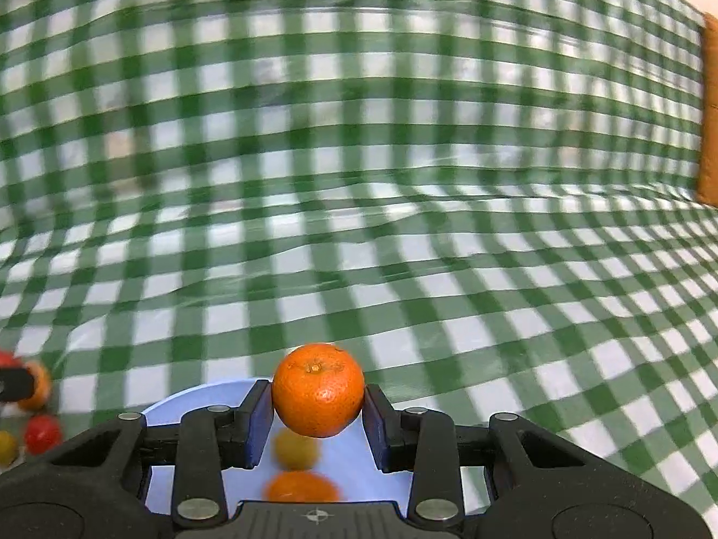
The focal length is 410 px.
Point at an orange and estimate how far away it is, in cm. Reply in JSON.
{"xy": [317, 389], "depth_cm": 12.8}
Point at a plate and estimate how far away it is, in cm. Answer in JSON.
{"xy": [347, 460], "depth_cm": 22.4}
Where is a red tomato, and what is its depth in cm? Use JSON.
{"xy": [44, 433], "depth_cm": 21.7}
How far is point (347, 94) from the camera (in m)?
0.42
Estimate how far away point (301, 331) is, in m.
0.31
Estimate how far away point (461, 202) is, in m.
0.43
